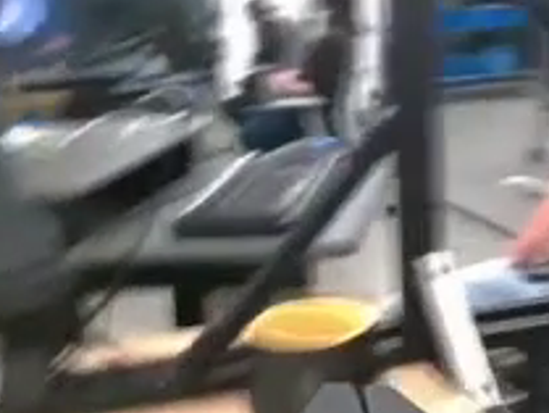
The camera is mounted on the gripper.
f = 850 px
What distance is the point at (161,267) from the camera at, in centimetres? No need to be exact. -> Around 104 cm.
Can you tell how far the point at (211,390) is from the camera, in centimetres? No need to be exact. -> Roughly 78 cm from the viewpoint.
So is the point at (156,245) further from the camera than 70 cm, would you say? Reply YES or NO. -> YES
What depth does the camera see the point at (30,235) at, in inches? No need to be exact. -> That's 29 in.
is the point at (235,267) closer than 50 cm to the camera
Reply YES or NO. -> NO
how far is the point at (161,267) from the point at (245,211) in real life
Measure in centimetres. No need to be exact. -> Around 15 cm.
